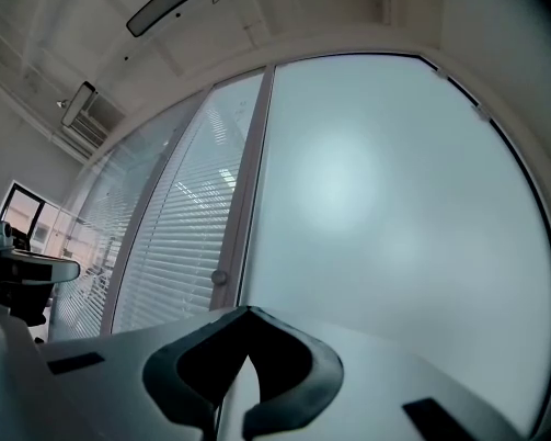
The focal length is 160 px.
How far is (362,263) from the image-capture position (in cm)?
29.5

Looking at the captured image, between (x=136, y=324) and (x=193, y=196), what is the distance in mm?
422

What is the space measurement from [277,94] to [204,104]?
473 millimetres

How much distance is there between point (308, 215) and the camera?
36.2 cm

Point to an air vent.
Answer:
(88, 134)

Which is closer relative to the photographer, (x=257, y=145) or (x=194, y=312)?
(x=194, y=312)

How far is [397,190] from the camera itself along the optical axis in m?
0.336

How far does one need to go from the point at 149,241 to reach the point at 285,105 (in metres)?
0.686

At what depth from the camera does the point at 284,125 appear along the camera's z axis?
514 millimetres

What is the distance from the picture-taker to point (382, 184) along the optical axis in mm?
350

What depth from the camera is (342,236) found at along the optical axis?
326 mm

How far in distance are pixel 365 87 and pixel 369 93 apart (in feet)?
0.190

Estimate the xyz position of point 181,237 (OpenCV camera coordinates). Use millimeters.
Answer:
(-259, 46, 411)

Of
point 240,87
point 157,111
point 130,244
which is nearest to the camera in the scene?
point 130,244

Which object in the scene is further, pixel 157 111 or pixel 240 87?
pixel 157 111

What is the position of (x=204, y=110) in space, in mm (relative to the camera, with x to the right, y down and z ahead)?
(-371, -608, 759)

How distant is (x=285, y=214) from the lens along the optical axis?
1.233ft

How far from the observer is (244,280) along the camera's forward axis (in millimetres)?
331
